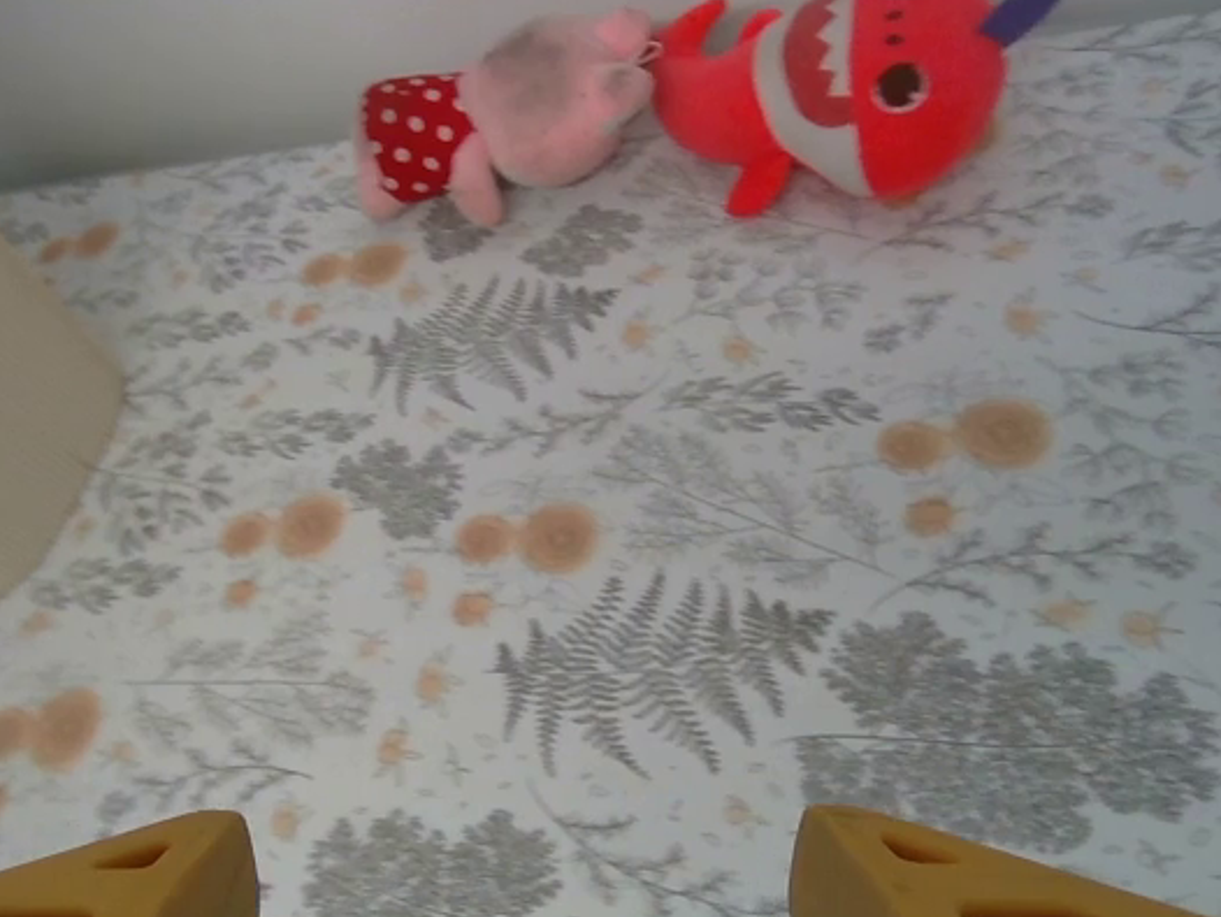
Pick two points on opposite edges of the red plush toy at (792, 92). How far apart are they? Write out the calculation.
Physical span ≈ 18.3 cm
Opposite edges: (658, 110), (1003, 66)
Apparent span = √((1003 − 658)² + (110 − 66)²) = 348 px
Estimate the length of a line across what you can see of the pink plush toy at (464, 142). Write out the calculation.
Physical span ≈ 19.3 cm
Opposite edges: (359, 185), (643, 70)
Apparent span = √((643 − 359)² + (185 − 70)²) = 306 px
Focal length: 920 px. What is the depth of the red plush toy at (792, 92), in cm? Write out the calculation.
Depth = focal length × physical span ÷ apparent span = 920 × 18.3 ÷ 348 = 48.4 cm
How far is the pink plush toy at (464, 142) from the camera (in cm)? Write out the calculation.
Depth = focal length × physical span ÷ apparent span = 920 × 19.3 ÷ 306 = 58.0 cm
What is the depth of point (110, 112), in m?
0.750
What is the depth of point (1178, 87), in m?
0.488
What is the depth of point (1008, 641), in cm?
38.3
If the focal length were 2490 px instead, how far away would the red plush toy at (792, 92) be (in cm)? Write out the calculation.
Depth = focal length × physical span ÷ apparent span = 2490 × 18.3 ÷ 348 = 130.9 cm
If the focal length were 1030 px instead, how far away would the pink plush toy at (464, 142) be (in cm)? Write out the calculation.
Depth = focal length × physical span ÷ apparent span = 1030 × 19.3 ÷ 306 = 65.0 cm
